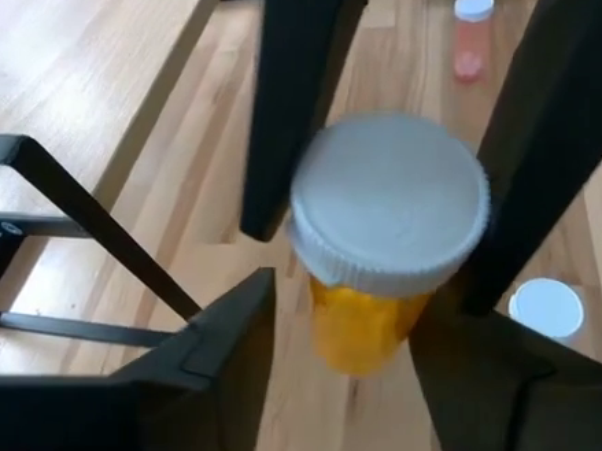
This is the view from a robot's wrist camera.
1. Which way should I slide the crop box to centre the translucent orange bottle at x=473, y=4, right or left?
right
2. If a loop walks image rows from top to bottom, which of the white cap at x=391, y=191 or the translucent orange bottle at x=473, y=4 does it hit last?
the white cap
3. Someone says the translucent orange bottle at x=473, y=4 is farther from the camera than the white cap at x=391, y=191. Are they right?
yes
